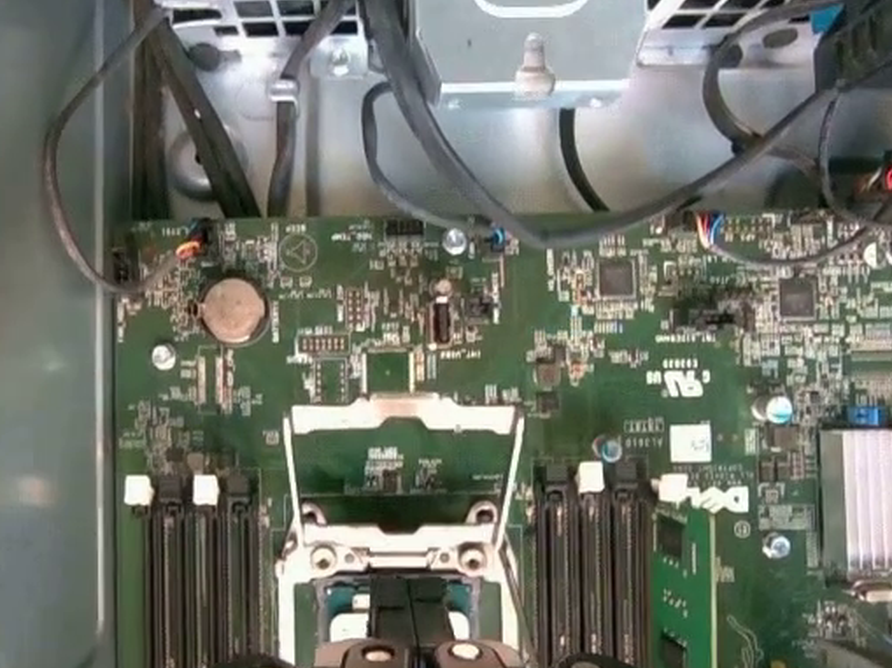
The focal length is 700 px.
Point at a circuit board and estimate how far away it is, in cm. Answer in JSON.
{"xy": [656, 362], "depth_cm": 22.2}
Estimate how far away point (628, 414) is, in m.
0.222
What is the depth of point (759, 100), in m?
0.239
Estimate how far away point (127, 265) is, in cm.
21.9
